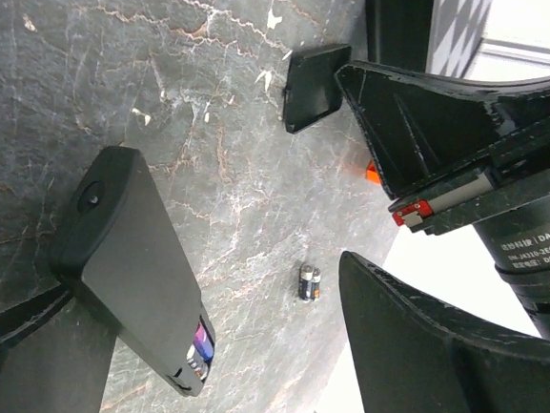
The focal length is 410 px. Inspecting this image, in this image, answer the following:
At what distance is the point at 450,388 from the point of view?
0.247 ft

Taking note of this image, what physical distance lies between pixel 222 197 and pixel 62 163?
8.9cm

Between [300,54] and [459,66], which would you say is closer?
[300,54]

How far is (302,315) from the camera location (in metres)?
0.394

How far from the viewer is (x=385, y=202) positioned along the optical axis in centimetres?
52.0

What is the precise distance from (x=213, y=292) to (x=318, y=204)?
12.2 cm

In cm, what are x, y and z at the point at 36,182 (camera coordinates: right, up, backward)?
(-6.5, 0.7, -10.7)

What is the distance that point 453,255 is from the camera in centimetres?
71.5

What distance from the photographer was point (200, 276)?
20.2 cm

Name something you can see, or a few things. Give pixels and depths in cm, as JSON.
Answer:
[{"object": "black remote", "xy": [130, 258], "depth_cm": 10.6}]

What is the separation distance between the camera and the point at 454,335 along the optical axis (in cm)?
8.1

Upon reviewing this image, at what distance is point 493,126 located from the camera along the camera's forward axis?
19.7 centimetres

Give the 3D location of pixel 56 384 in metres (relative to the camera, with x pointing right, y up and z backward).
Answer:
(-0.050, -0.041, -0.088)

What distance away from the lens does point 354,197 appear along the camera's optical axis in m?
0.390

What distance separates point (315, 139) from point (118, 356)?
166 millimetres

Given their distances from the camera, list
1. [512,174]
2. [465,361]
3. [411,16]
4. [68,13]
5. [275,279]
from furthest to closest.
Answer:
[275,279] > [411,16] > [512,174] > [68,13] > [465,361]

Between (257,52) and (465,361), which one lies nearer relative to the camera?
(465,361)

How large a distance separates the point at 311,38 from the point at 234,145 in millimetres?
70
